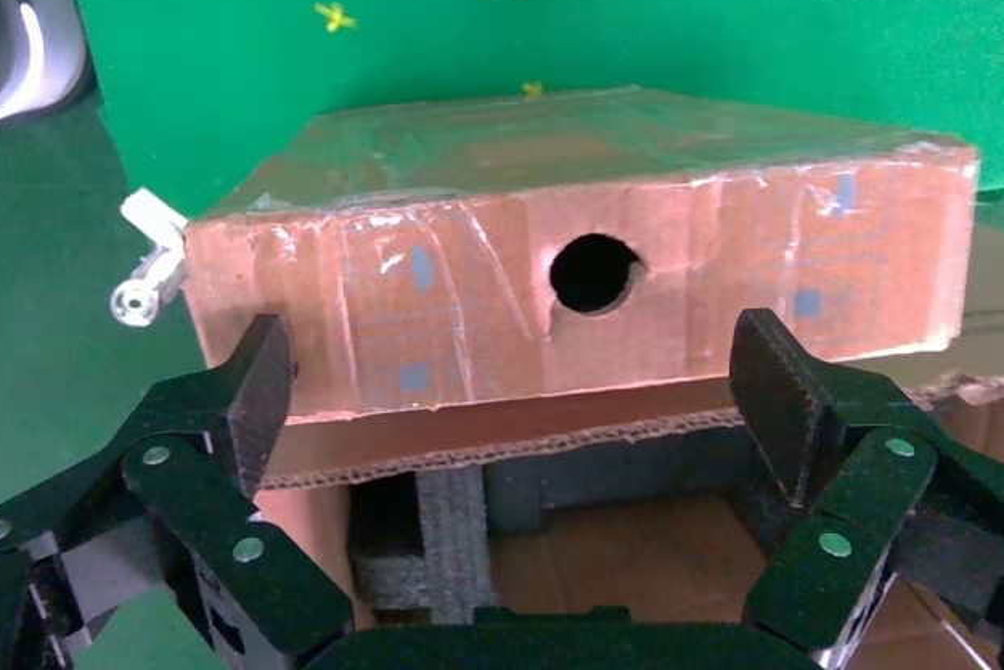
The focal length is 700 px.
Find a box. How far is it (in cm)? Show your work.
Pixel: (500, 251)
Endpoints: (187, 282), (974, 195)
Apparent size = √((974 − 187)² + (282 − 195)²) = 792 px
Real size ≈ 17.1 cm
Depth = focal length × real size ÷ apparent size = 700 × 17.1 ÷ 792 = 15.1 cm
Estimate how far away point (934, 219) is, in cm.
15.3
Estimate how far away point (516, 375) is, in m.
0.161
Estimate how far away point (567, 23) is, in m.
0.356
